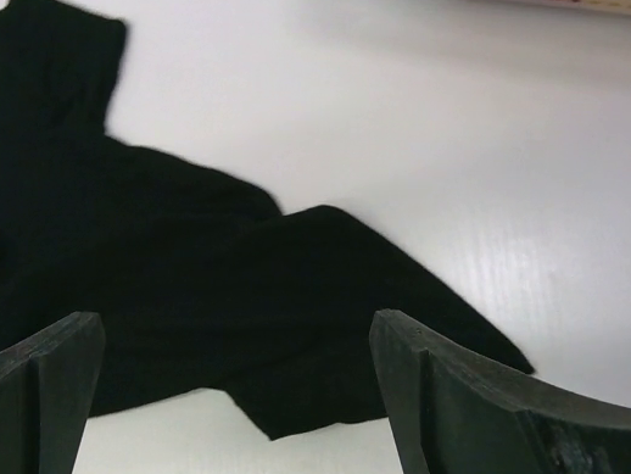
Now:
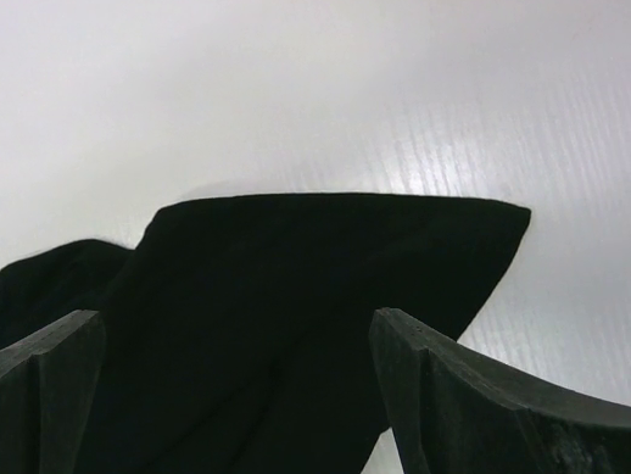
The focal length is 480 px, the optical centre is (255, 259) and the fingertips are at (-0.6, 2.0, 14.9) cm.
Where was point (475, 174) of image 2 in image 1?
[530, 262]
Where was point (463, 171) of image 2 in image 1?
[521, 259]
